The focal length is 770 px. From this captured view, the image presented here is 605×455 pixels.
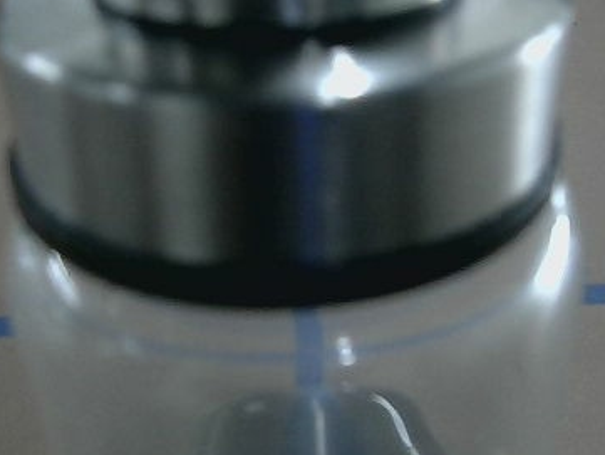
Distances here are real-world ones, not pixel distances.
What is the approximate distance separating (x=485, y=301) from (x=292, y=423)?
86mm

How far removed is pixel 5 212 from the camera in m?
0.33

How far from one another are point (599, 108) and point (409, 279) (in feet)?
0.57

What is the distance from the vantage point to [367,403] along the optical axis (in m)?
0.24

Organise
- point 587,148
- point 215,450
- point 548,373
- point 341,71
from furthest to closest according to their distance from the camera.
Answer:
point 587,148 > point 341,71 > point 548,373 > point 215,450

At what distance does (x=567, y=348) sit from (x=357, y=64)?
0.396 ft

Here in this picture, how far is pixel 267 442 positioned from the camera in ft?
0.76

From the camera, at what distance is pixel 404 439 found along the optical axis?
0.23m

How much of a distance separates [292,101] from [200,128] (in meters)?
0.03

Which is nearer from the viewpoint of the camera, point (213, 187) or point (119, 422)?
point (119, 422)

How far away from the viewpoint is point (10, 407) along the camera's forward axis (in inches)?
9.77

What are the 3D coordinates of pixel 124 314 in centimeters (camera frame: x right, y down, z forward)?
(-6.3, 3.1, 27.8)

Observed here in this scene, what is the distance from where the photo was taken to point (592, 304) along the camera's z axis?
10.79 inches

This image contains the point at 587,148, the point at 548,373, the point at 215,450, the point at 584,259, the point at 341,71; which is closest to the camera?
the point at 215,450

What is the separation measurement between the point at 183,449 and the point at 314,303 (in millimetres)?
66

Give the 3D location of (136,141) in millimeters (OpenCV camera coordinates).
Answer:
(-58, -30, 270)

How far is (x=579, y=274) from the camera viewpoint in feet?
0.94

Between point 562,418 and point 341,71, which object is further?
point 341,71

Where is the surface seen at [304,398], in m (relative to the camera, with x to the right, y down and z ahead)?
(0.001, 0.052, 0.243)

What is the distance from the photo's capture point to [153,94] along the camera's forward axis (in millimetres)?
268

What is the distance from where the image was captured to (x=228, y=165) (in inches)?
10.32

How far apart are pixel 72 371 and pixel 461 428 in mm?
125

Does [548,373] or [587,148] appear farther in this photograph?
[587,148]
